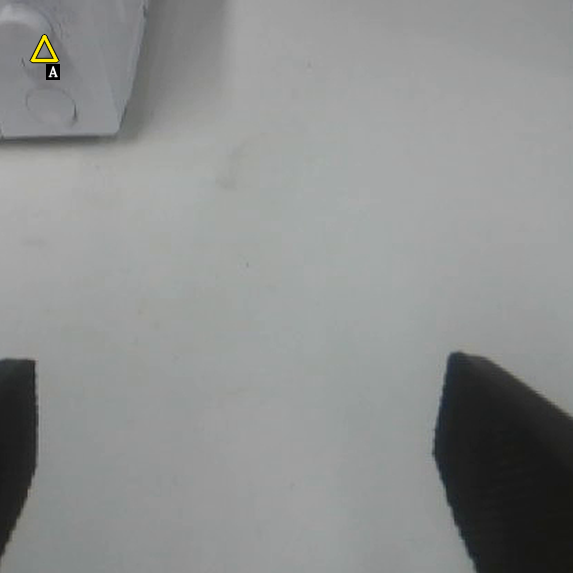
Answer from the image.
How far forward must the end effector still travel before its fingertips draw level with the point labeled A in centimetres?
36.7 centimeters.
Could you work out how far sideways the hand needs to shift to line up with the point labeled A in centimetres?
Left: 11.9 centimeters.
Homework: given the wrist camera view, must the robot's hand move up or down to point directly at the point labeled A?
Up.
